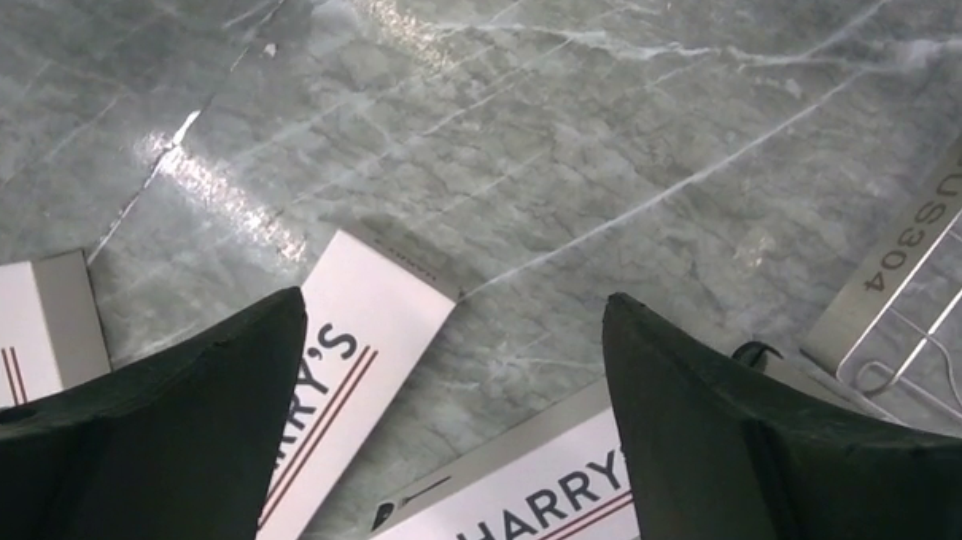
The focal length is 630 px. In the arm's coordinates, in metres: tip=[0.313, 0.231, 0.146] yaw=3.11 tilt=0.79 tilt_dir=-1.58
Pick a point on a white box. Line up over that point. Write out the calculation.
White box: pixel (380, 307)
Where the gripper would land: (470, 243)
Gap right in the image ≈ -0.035 m
Gap up in the image ≈ -0.022 m
Image right, in the arm's axes = (cos(yaw), sin(yaw)) = (cos(3.11), sin(3.11)) = (-1.000, 0.032)
Image up, in the arm's axes = (-sin(yaw), cos(yaw)) = (-0.032, -1.000)
Move = gap right * image right + gap up * image up = -0.035 * (-1.000, 0.032) + (-0.022) * (-0.032, -1.000) = (0.036, 0.021) m
New position = tip + move = (0.313, 0.231) + (0.036, 0.021) = (0.349, 0.252) m
Distance to move = sqrt(0.036^2 + 0.021^2) = 0.042 m
Already lined up (within 0.02 m)? 0.042 >= 0.02, so no
